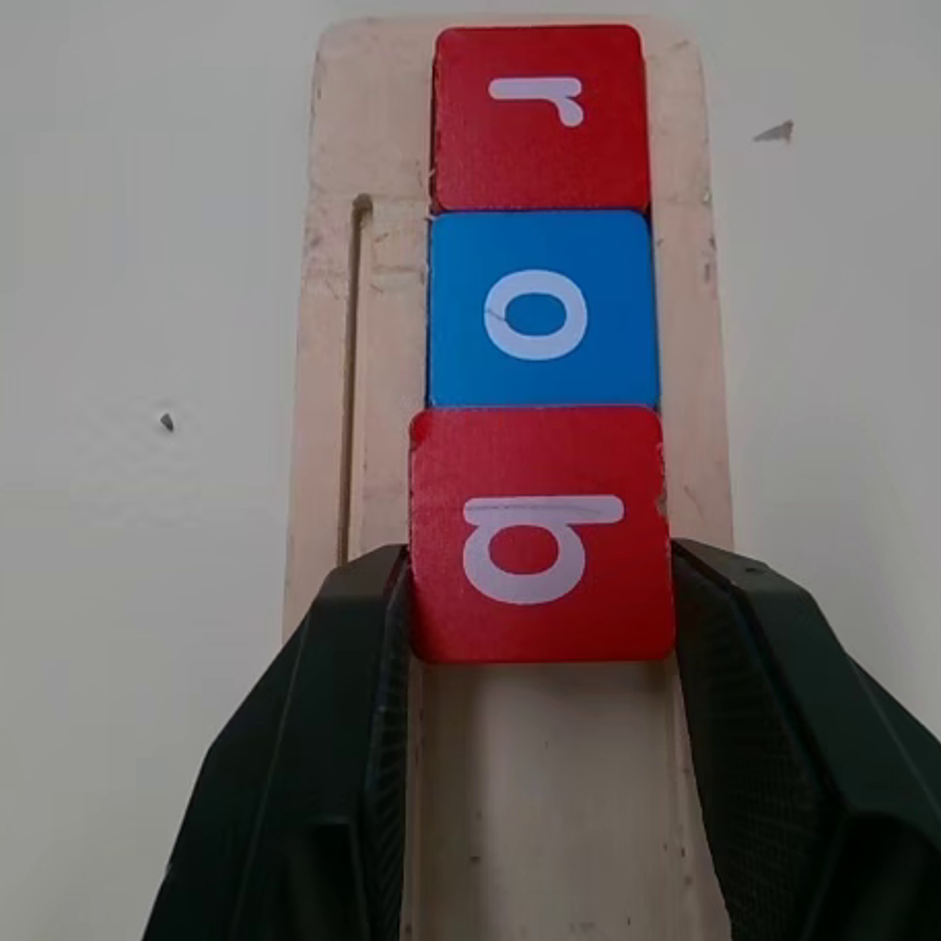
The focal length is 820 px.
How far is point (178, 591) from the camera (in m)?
0.11
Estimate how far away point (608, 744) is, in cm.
10.0
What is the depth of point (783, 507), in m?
0.11
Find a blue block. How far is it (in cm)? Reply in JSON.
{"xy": [513, 276], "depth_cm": 10.7}
